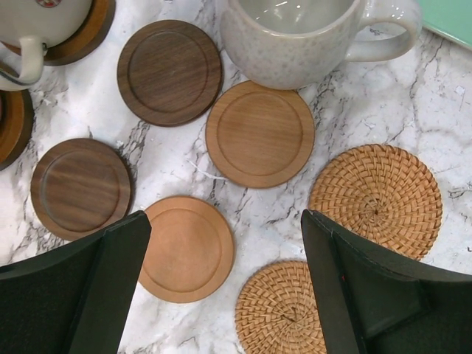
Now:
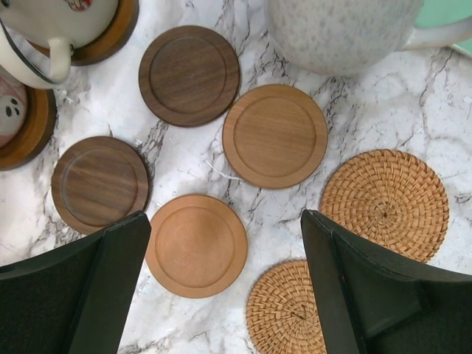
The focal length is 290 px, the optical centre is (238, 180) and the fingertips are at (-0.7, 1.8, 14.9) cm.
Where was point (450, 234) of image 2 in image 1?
[443, 230]
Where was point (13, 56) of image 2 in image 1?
out of view
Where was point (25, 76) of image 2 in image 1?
out of view
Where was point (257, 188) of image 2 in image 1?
[243, 188]
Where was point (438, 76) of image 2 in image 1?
[429, 66]
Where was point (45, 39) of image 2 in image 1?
[16, 38]
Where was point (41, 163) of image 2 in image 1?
[20, 167]
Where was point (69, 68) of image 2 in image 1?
[42, 68]
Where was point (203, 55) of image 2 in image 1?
[183, 51]
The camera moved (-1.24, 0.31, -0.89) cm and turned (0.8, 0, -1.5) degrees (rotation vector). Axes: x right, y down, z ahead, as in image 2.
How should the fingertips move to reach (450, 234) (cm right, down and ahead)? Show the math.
Match in image 1: (443, 230)
Lens distortion: small
With the camera's turn undone = (443, 230) rotated by (-0.8, 0, 1.5) degrees = (442, 240)
Disparity in x = 442 - 450 = -8 px, too small to triangulate
Depth by eye ~ 24.6 cm
Right of the camera ~ 18.2 cm
Down from the camera ~ 4.6 cm
From the fingertips = (right, down, depth) - fingertips = (18.2, 4.6, 24.6) - (-0.7, 1.8, 14.9) = (18.9, 2.8, 9.7) cm
Between the fingers? no
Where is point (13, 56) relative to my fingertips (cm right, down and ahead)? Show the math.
Match in image 1: out of view, so can't triangulate
Depth by eye ~ 16.9 cm
Right of the camera ~ -13.3 cm
Down from the camera ~ -7.3 cm
From the fingertips = (right, down, depth) - fingertips = (-13.3, -7.3, 16.9) - (-0.7, 1.8, 14.9) = (-12.6, -9.1, 2.0) cm
Between the fingers? no
